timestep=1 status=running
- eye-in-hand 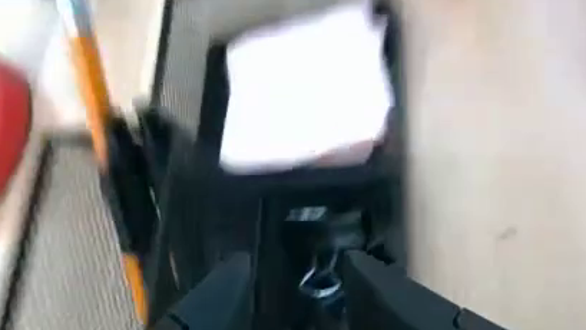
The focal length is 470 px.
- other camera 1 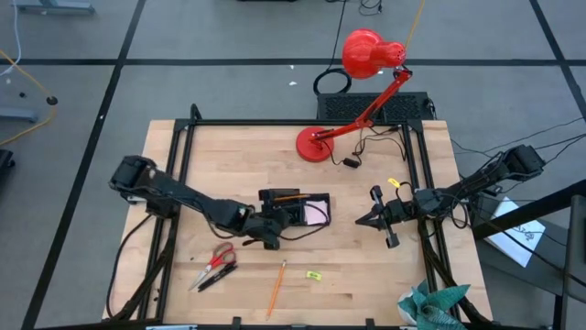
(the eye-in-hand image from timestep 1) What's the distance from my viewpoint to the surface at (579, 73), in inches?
~7.8 inches
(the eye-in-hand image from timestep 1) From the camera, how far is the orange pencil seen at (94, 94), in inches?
~5.5 inches
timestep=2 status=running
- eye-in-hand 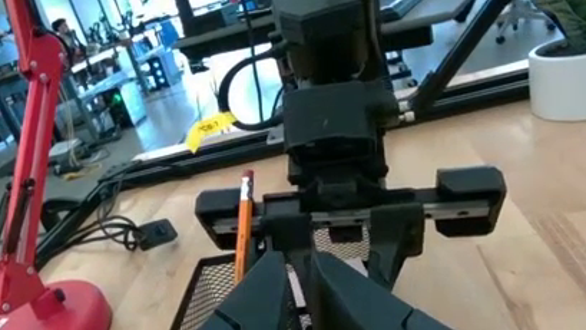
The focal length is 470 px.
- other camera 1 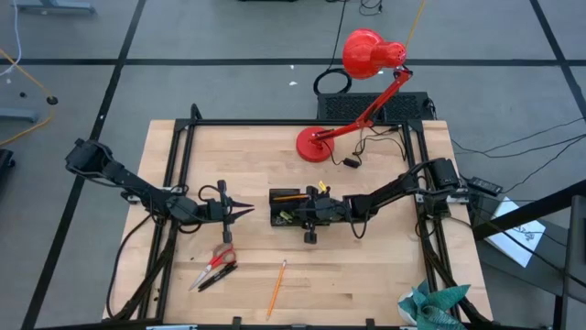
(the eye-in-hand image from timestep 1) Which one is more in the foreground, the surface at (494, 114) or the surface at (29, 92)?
the surface at (494, 114)
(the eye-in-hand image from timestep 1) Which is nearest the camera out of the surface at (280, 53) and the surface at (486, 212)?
the surface at (486, 212)
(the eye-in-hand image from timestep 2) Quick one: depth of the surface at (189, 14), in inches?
~52.8 inches
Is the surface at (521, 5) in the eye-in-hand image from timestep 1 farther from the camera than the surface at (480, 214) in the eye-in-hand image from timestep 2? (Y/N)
N
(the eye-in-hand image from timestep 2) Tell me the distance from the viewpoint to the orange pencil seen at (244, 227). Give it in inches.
~10.2 inches
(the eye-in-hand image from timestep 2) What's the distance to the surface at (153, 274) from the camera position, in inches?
~18.6 inches
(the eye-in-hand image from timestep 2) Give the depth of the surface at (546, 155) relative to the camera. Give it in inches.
~19.4 inches
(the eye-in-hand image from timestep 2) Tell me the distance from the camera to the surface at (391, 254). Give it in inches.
~10.5 inches
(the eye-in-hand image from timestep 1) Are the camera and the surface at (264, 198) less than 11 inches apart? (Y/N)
Y
